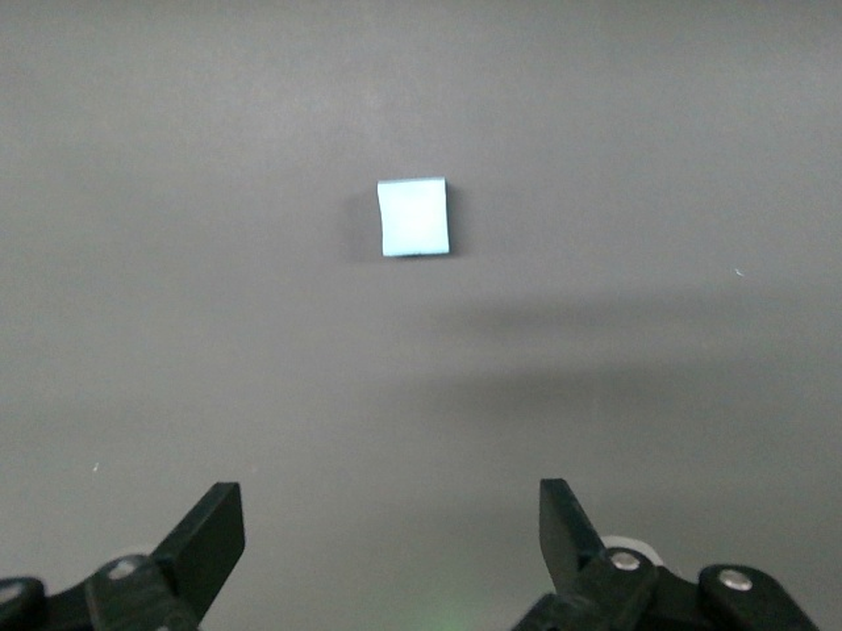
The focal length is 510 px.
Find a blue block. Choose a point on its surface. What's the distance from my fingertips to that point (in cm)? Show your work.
Where the fingertips would meet: at (393, 513), depth ≈ 16.4 cm
Blue block: at (413, 217), depth ≈ 44.4 cm
Forward = object depth - fingertip depth = 44.4 - 16.4 = 28.0 cm
Right of the fingertips ≈ 0.0 cm
Down from the fingertips ≈ -15.2 cm
Straight-line distance = sqrt(forward^2 + right^2 + down^2) = sqrt(28.0^2 + 0.0^2 + (-15.2)^2) = 31.9 cm
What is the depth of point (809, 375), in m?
0.520
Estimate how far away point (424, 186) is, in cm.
43.6
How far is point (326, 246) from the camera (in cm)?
50.8
